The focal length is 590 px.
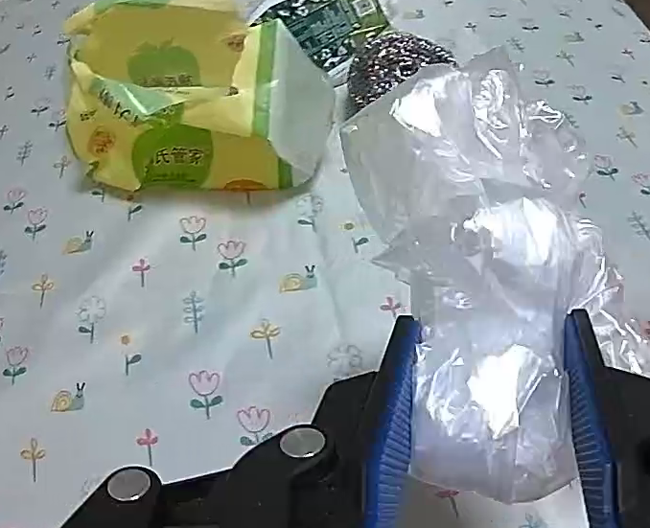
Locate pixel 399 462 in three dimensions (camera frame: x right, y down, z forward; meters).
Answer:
(0.011, 0.033, 0.094)

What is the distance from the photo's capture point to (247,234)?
0.324 m

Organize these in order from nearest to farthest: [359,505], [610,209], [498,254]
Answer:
[359,505] → [498,254] → [610,209]

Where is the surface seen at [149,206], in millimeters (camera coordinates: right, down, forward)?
(-106, -30, 340)

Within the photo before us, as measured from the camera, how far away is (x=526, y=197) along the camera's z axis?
11.7 centimetres

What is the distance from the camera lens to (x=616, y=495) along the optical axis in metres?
0.066

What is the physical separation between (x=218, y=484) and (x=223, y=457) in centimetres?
17.9

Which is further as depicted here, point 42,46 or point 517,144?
point 42,46

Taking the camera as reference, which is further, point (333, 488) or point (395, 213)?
point (395, 213)

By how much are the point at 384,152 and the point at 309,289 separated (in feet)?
0.569

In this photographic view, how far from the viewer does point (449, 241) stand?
0.118 m

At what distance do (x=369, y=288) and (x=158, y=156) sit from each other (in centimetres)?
14.0

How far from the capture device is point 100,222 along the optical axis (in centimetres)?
33.5

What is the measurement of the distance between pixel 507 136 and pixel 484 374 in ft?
0.178

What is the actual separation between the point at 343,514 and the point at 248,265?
0.244m

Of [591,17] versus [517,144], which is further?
[591,17]

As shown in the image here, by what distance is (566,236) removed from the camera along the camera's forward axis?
0.368 feet

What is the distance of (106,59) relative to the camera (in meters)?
0.309

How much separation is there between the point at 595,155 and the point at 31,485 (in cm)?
37.7

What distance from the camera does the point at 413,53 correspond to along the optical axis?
0.355 meters

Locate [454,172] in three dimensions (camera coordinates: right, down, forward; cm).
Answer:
(2.8, -2.0, 12.4)

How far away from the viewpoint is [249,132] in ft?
0.925

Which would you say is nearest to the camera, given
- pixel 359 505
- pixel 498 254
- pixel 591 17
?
pixel 359 505
